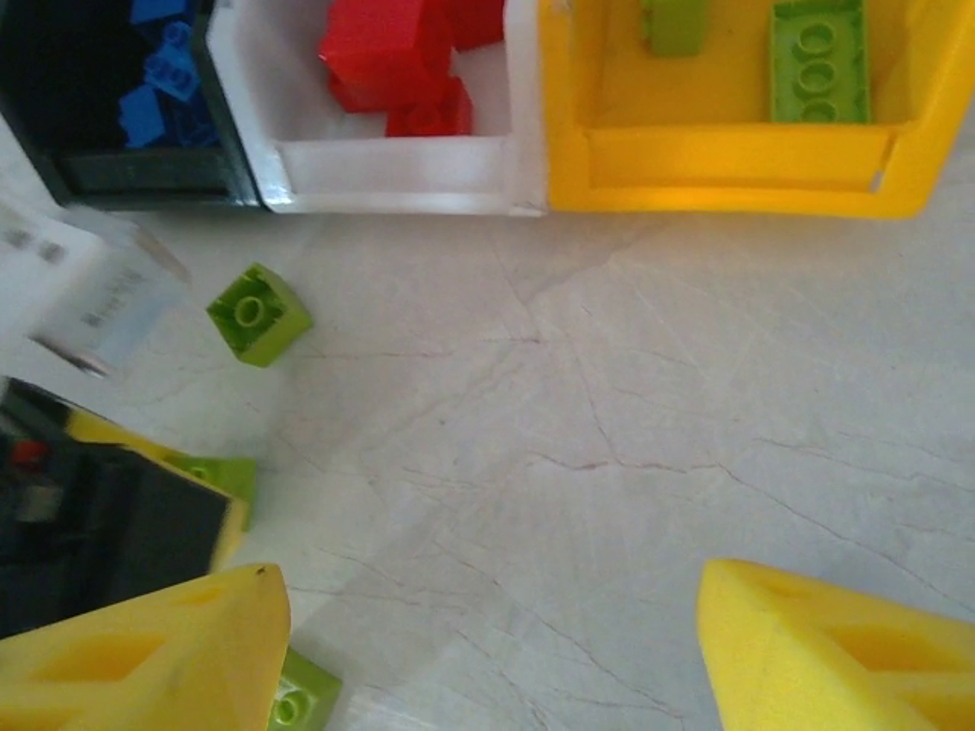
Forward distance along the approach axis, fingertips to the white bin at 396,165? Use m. 0.169 meters
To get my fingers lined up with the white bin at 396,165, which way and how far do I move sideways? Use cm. 3.4 centimeters to the left
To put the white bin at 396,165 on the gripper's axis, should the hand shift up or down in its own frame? up
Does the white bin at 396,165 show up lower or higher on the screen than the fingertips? higher
